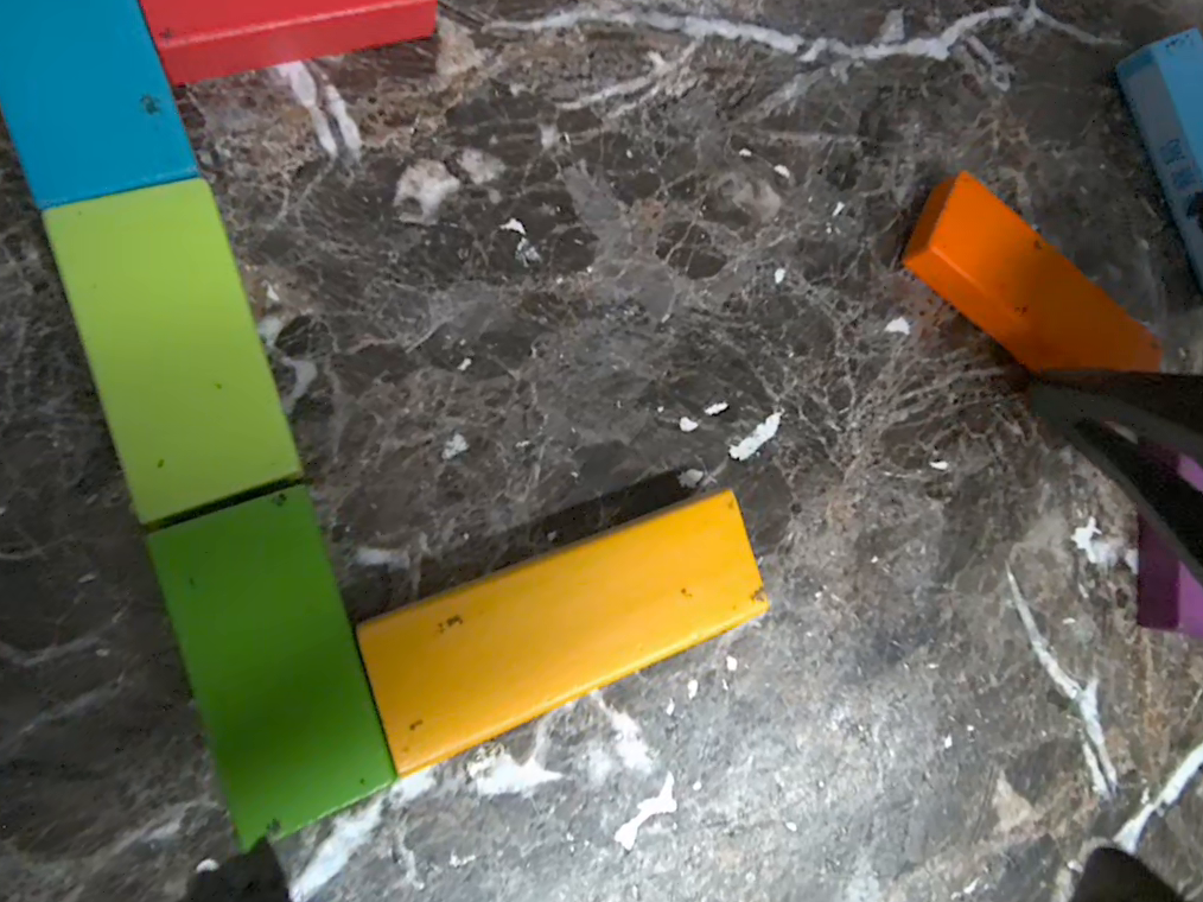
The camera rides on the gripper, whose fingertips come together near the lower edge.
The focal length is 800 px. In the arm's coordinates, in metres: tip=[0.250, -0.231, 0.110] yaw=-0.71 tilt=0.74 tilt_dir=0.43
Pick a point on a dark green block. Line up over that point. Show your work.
Dark green block: pixel (267, 645)
Spot straight below the gripper: (512, 744)
Gap right in the image ≈ -0.051 m
Gap up in the image ≈ 0.023 m
Image right, in the arm's axes = (cos(yaw), sin(yaw)) = (cos(-0.71), sin(-0.71)) = (0.758, -0.652)
Image up, in the arm's axes = (-sin(yaw), cos(yaw)) = (0.652, 0.758)
Move = gap right × image right + gap up × image up = -0.051 × (0.758, -0.652) + 0.023 × (0.652, 0.758) = (-0.024, 0.051) m
New position = tip + move = (0.250, -0.231) + (-0.024, 0.051) = (0.226, -0.180) m
Distance to move = √((-0.024)² + 0.051²) = 0.056 m
Lined up to begin with (within 0.02 m)? 0.056 ≥ 0.02, so no
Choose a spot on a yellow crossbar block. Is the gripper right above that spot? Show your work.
Yellow crossbar block: pixel (535, 635)
Spot straight below the gripper: (512, 744)
Gap right in the image ≈ 0.001 m
Gap up in the image ≈ 0.023 m
Image right, in the arm's axes = (cos(yaw), sin(yaw)) = (cos(-0.71), sin(-0.71)) = (0.758, -0.652)
Image up, in the arm's axes = (-sin(yaw), cos(yaw)) = (0.652, 0.758)
Move = gap right × image right + gap up × image up = 0.001 × (0.758, -0.652) + 0.023 × (0.652, 0.758) = (0.016, 0.017) m
New position = tip + move = (0.250, -0.231) + (0.016, 0.017) = (0.266, -0.214) m
Distance to move = √(0.016² + 0.017²) = 0.023 m
Lined up (within 0.02 m)? 0.023 ≥ 0.02, so no
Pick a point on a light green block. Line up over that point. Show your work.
Light green block: pixel (148, 268)
Spot straight below the gripper: (512, 744)
Gap right in the image ≈ -0.078 m
Gap up in the image ≈ 0.091 m
Image right, in the arm's axes = (cos(yaw), sin(yaw)) = (cos(-0.71), sin(-0.71)) = (0.758, -0.652)
Image up, in the arm's axes = (-sin(yaw), cos(yaw)) = (0.652, 0.758)
Move = gap right × image right + gap up × image up = -0.078 × (0.758, -0.652) + 0.091 × (0.652, 0.758) = (0.000, 0.120) m
New position = tip + move = (0.250, -0.231) + (0.000, 0.120) = (0.250, -0.111) m
Distance to move = √(0.000² + 0.120²) = 0.120 m
Lined up to begin with (within 0.02 m)? 0.120 ≥ 0.02, so no
